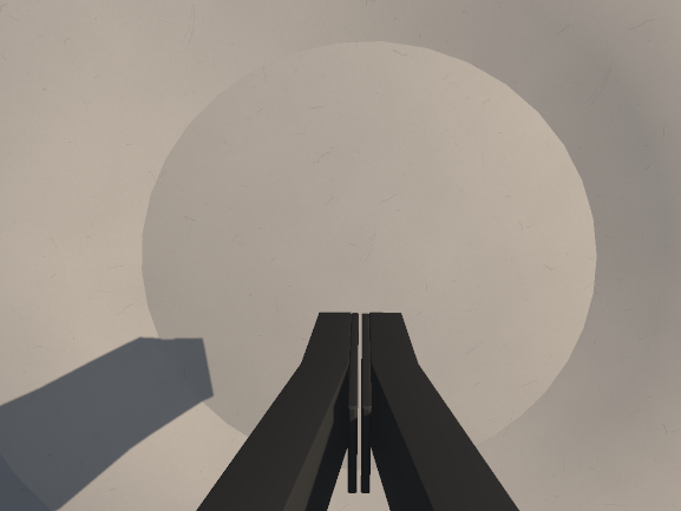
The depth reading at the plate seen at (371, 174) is 0.157 metres.
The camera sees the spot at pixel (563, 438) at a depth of 0.176 metres.
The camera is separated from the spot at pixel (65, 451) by 0.174 metres.
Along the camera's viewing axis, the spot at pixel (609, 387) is 0.169 metres out.
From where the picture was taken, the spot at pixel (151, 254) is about 0.168 metres away.
